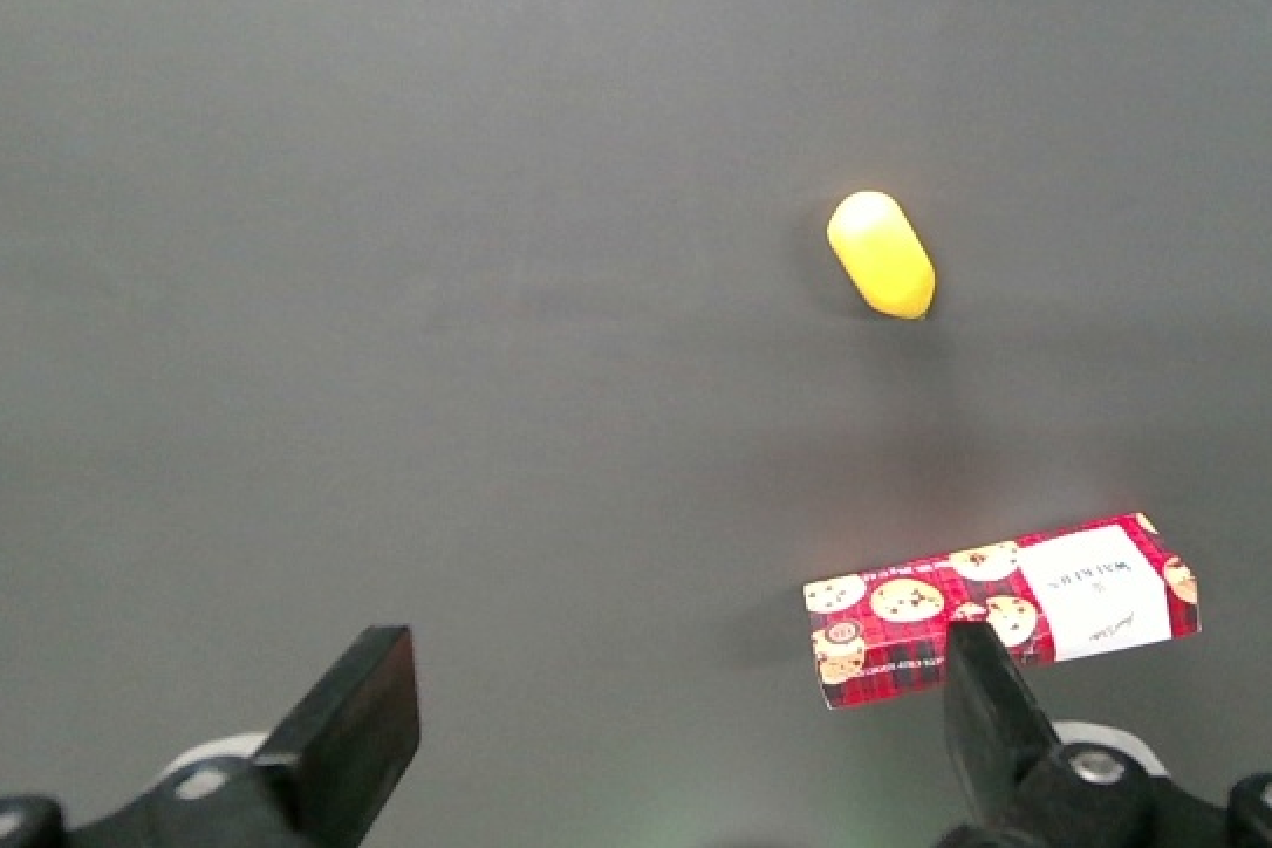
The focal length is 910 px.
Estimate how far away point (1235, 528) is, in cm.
62.4
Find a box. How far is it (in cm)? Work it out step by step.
Location: (1099, 586)
Edge pixels: (814, 646), (1187, 568)
Size in pixels = sqrt((1187 - 814)^2 + (646 - 568)^2) = 381 px
True size ≈ 24.7 cm
Distance from the camera = focal length * true size / size in pixels = 910 * 24.7 / 381 = 59.0 cm
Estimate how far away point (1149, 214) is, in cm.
57.8
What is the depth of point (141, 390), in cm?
60.0
